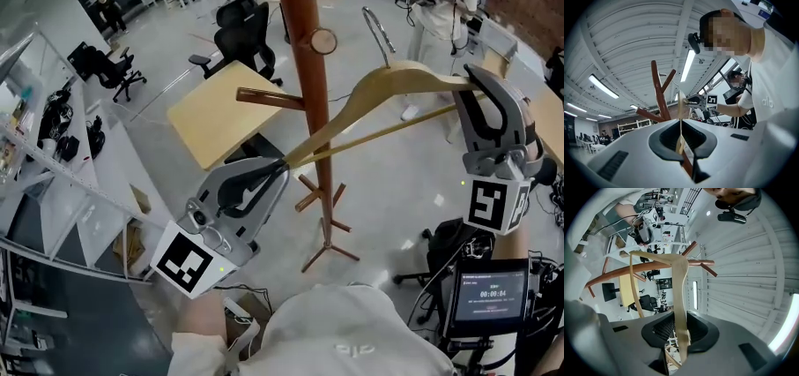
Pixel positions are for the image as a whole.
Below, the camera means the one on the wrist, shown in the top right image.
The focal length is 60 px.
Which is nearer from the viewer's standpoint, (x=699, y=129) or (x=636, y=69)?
(x=699, y=129)

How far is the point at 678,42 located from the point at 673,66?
0.888 meters

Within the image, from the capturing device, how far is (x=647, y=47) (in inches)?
41.54

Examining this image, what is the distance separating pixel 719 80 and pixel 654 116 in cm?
408.6

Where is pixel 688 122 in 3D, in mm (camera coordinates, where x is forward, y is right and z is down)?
(92, 12, 51)

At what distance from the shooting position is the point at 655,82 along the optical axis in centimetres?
22.6

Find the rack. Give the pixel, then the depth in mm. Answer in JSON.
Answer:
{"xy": [659, 98], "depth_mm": 197}

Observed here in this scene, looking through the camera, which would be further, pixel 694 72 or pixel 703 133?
pixel 694 72

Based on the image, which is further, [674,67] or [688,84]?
[688,84]

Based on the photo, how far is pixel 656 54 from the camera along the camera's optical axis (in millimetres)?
1357

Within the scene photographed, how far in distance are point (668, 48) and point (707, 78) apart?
308.4 cm

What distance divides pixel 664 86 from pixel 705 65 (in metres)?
3.053

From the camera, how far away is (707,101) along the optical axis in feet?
0.957

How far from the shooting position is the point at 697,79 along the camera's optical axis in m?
3.627

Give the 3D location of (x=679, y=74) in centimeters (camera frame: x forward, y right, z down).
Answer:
(255.7, -8.4, -91.2)

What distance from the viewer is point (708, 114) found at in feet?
12.748

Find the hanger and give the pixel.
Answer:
(681, 106)

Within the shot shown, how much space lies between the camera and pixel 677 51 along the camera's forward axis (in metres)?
1.288

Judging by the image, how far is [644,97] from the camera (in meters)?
3.142
